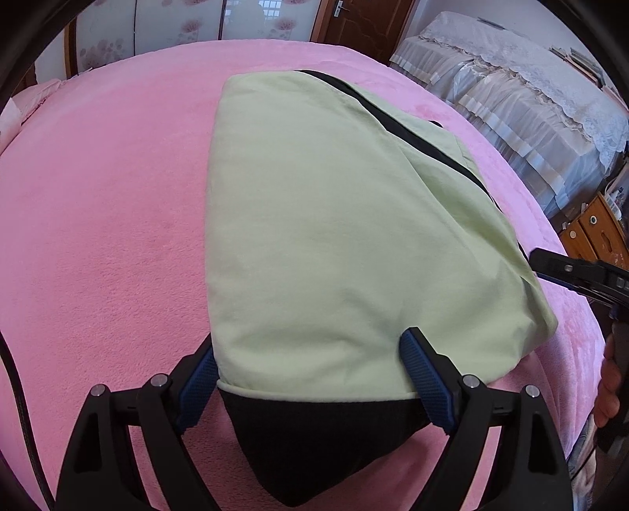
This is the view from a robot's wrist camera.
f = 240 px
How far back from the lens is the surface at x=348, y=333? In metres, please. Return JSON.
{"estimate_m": 0.106}
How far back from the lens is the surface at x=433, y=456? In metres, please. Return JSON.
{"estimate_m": 0.100}
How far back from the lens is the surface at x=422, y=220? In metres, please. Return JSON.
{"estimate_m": 0.148}
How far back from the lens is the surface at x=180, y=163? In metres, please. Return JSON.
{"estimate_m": 0.183}
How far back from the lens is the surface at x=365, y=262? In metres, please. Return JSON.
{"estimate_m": 0.124}
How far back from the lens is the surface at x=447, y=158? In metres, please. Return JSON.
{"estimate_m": 0.199}
